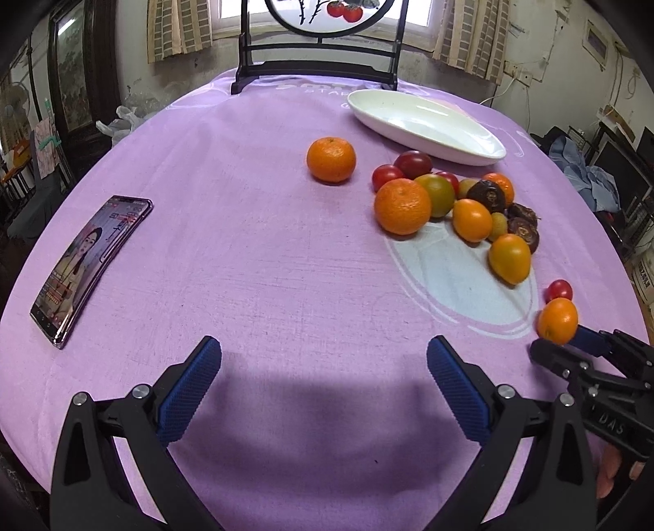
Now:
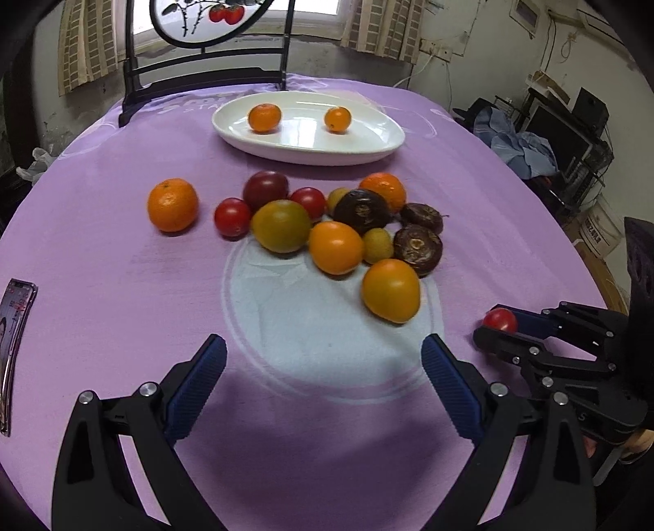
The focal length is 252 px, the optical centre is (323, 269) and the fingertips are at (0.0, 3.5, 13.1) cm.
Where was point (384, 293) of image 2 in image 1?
[509, 255]
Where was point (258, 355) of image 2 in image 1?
[420, 285]
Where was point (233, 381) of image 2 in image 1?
[400, 304]
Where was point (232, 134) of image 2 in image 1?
[373, 116]
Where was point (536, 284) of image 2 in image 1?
[597, 291]
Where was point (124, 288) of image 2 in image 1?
[283, 215]
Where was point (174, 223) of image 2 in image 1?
[337, 173]
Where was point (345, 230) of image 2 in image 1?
[481, 207]
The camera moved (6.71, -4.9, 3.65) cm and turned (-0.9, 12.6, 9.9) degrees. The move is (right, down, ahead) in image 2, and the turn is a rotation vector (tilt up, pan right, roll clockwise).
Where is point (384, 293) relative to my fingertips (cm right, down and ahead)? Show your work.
Same point in image 1: (509, 255)
Lens distortion: too large to triangulate
Depth ≈ 14.6 cm
Right of the camera = (x − centre x) × depth ÷ focal length = (384 − 323) × 14.6 ÷ 252 = 3.5 cm
Down from the camera = (y − centre y) × depth ÷ focal length = (293 − 269) × 14.6 ÷ 252 = 1.4 cm
From the fingertips = (right, down, depth) − fingertips = (3.5, 1.4, 14.6) − (0.0, 3.5, 13.1) = (3.5, -2.1, 1.5) cm
Between the fingers? no
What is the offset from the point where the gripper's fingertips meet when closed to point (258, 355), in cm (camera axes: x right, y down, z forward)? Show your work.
Same point in image 1: (420, 285)
Lens distortion: too large to triangulate
Depth ≈ 13.6 cm
Right of the camera ≈ -3.8 cm
Down from the camera ≈ 5.0 cm
From the fingertips = (right, down, depth) − fingertips = (-3.8, 5.0, 13.6) − (0.0, 3.5, 13.1) = (-3.8, 1.5, 0.5) cm
Between the fingers? maybe
